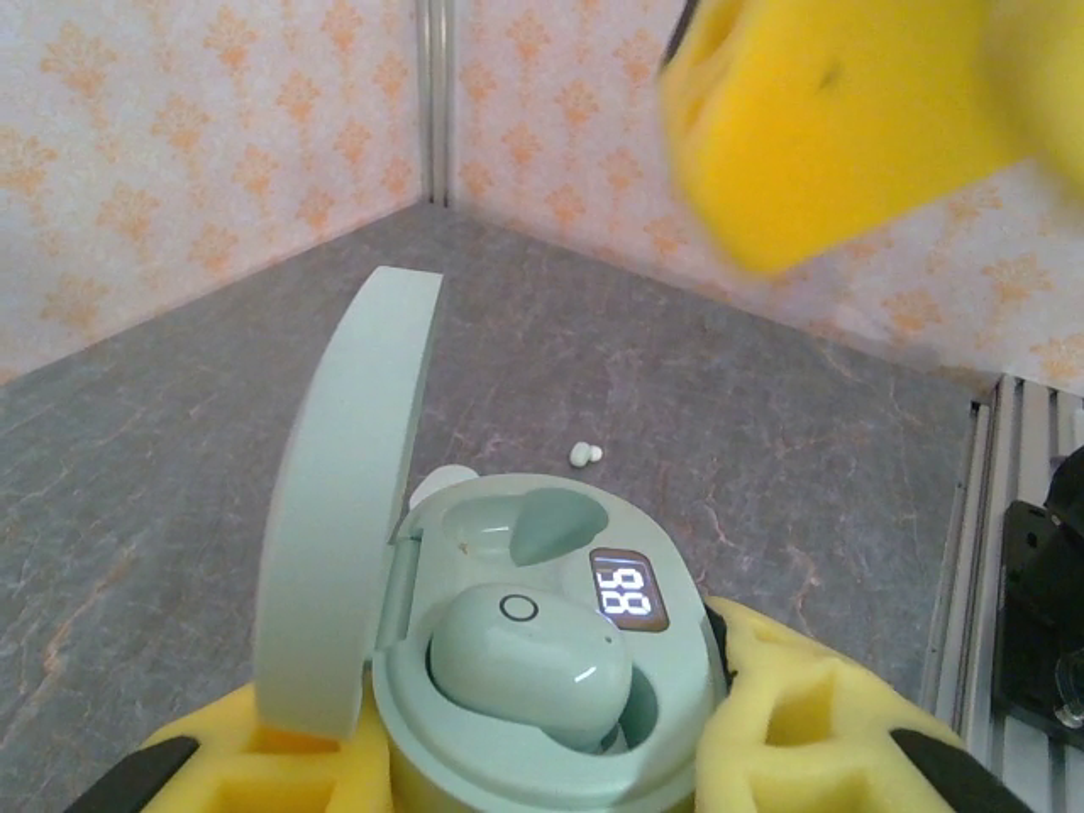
Suppose the camera sits at the origin with axes x right, y down, z forward. Where, in centimeters, is the earbud?
(0.0, 2.4, 6.5)
how far is the small display from the camera along each axis (x right, y down, z forward)? give three numbers in centimeters.
(1.2, 2.3, 8.3)
